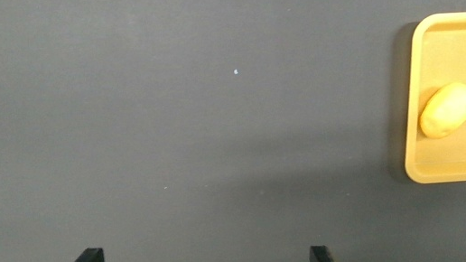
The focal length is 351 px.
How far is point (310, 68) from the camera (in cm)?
54.9
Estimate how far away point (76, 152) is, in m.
0.564
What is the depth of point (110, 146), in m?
0.565
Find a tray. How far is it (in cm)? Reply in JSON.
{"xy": [417, 97], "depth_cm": 53.5}
